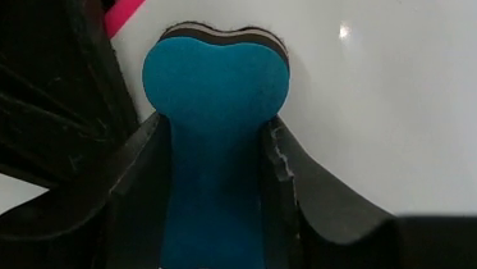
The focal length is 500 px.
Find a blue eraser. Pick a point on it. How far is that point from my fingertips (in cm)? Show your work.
Where the fingertips would meet: pixel (216, 125), depth ≈ 14.9 cm
Blue eraser: pixel (212, 74), depth ≈ 12.8 cm
Ahead = object depth − fingertip depth = 12.8 − 14.9 = -2.1 cm
Right of the fingertips ≈ 0.0 cm
Down from the fingertips ≈ -1.5 cm
Total distance = √(ahead² + right² + down²) = √((-2.1)² + 0.0² + (-1.5)²) = 2.6 cm
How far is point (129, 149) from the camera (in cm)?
11.3
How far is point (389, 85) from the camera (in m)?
0.147
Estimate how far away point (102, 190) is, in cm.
8.9
